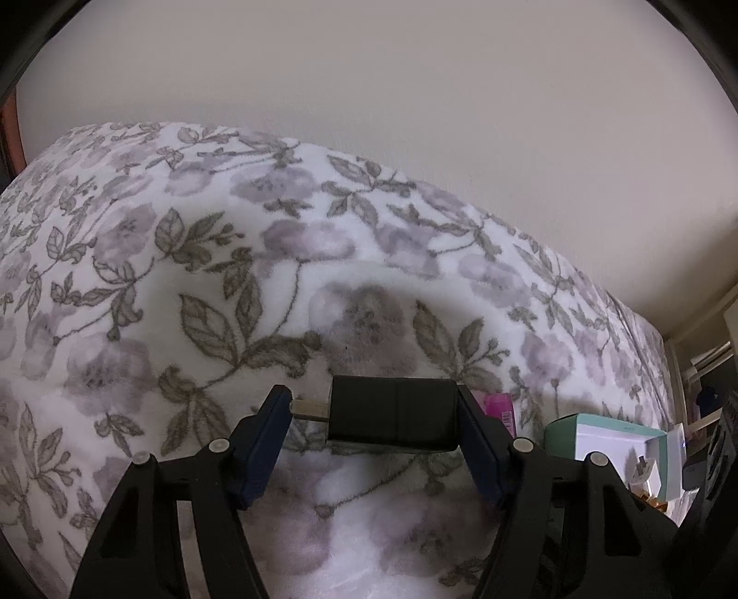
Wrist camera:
what depth is the small black rectangular plug adapter at (395, 413) at
(in centimeters) Roughly is fine. 10
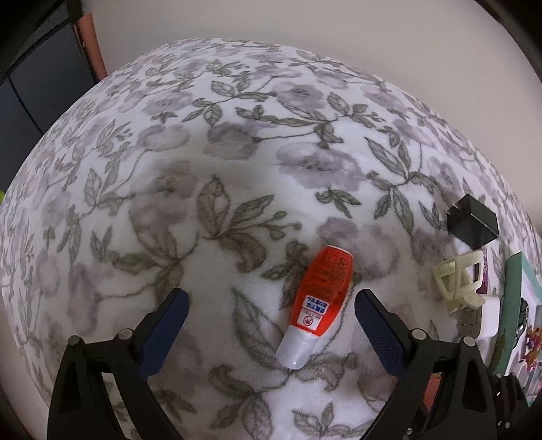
what depth is the white cap at (297, 347) at
(in centimeters) Roughly is fine. 10
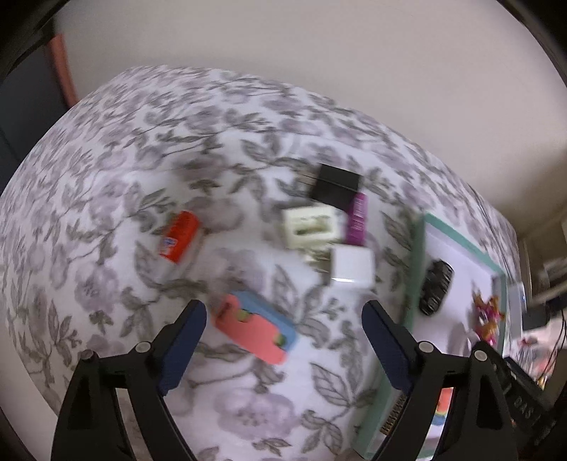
what depth is the pink-and-blue block at (253, 325) at
(in centimeters) Roughly is fine. 17
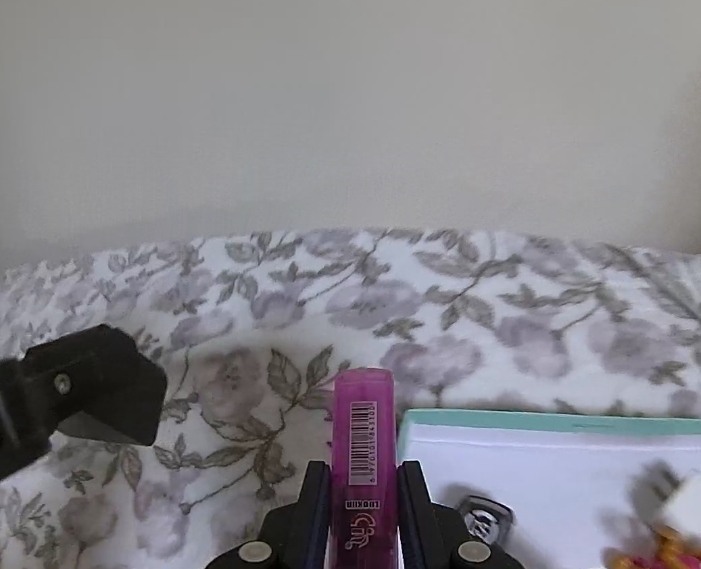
what depth is the bed at (487, 321) at
(in centimeters) Roughly is fine. 31
